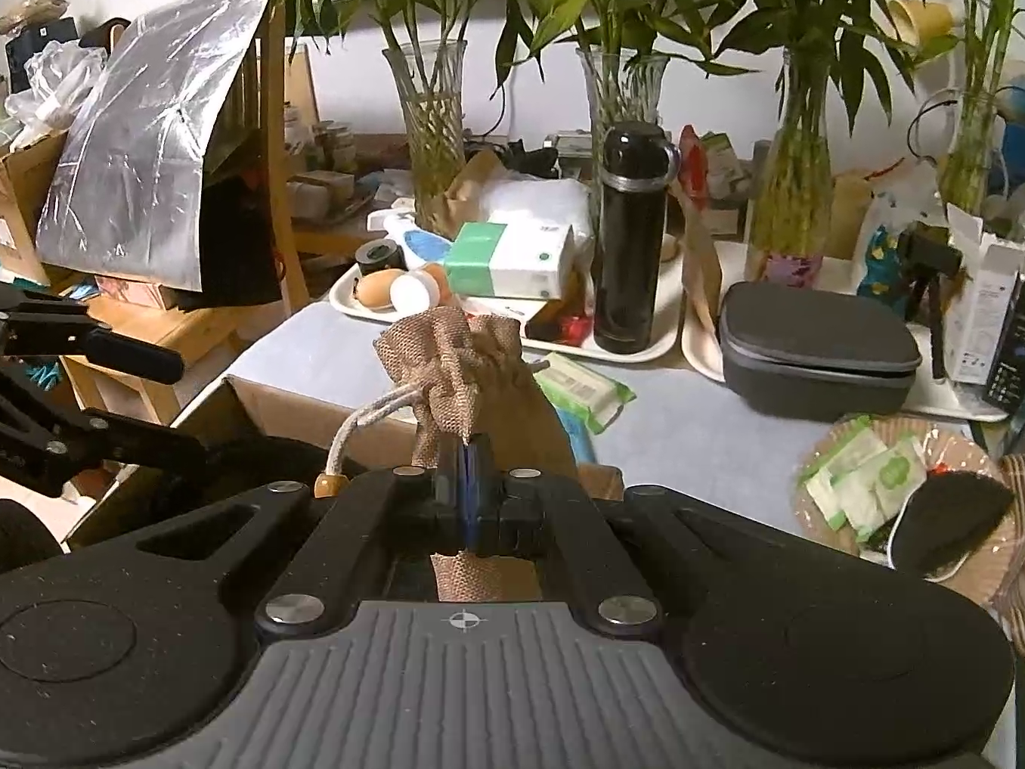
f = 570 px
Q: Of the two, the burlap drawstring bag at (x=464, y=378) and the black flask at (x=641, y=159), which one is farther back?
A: The black flask
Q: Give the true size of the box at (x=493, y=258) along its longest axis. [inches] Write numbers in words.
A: Six inches
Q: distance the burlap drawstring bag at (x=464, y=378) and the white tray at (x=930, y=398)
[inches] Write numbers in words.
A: Twenty-four inches
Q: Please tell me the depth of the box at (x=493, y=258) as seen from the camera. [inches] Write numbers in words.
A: Twenty-four inches
